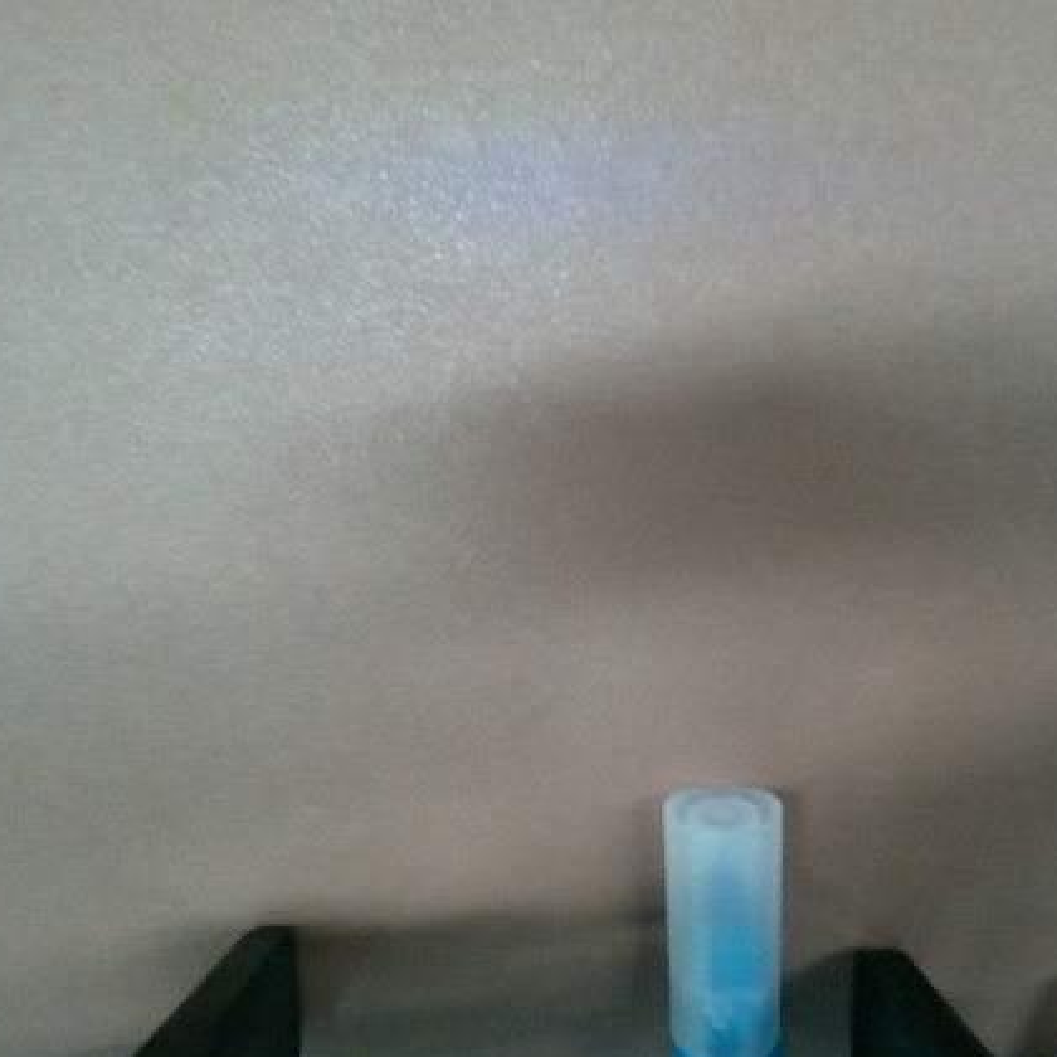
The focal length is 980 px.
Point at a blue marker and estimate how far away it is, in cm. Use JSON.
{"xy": [721, 831], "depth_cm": 12.8}
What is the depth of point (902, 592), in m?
0.125
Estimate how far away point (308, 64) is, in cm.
11.4
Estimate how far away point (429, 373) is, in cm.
12.2
